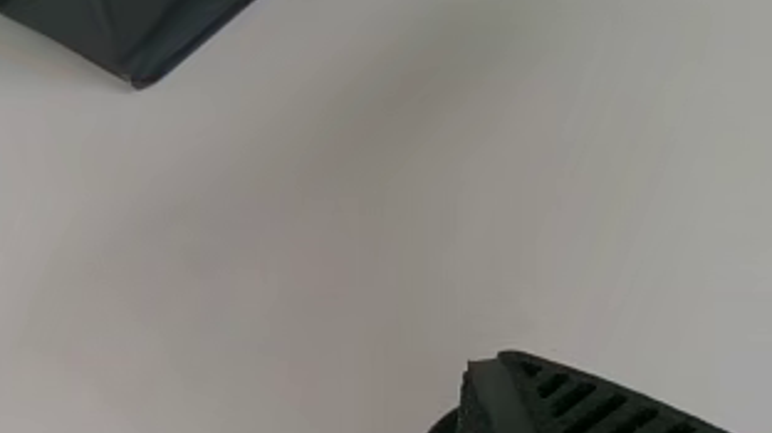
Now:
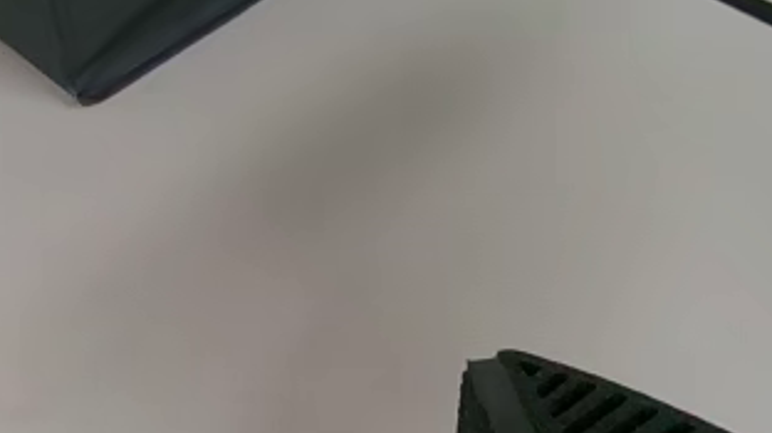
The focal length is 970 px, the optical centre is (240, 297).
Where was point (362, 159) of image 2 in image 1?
[423, 109]
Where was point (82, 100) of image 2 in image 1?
[136, 83]
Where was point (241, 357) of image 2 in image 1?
[338, 315]
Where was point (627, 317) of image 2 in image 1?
[713, 232]
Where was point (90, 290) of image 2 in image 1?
[176, 268]
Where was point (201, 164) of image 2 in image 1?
[264, 133]
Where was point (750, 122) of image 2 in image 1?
out of view
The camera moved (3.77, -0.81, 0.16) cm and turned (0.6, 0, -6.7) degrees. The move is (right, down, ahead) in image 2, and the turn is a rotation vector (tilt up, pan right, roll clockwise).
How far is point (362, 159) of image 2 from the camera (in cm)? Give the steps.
Match in image 1: (423, 109)
Lens distortion: small
Corrected for the turn = (423, 109) rotated by (-0.6, 0, 6.7) degrees = (443, 142)
Shift in x = 443 - 362 = 81 px
Pixels from centre = 443 - 240 = 203 px
Depth = (focal length * move right - pixels from centre * move ahead) / shift = (970 * 3.77 - 203 * 0.16) / 81 = (3656.9 - 32.48) / 81 = 3624.42 / 81 = 44.7 cm
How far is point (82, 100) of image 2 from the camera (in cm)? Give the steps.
Match in image 1: (136, 83)
Lens distortion: small
Corrected for the turn = (136, 83) rotated by (-0.6, 0, 6.7) degrees = (161, 83)
Shift in x = 161 - 82 = 79 px
Pixels from centre = 161 - 240 = -79 px
Depth = (focal length * move right - pixels from centre * move ahead) / shift = (970 * 3.77 - (-79) * 0.16) / 79 = (3656.9 - (-12.64)) / 79 = 3669.54 / 79 = 46.4 cm
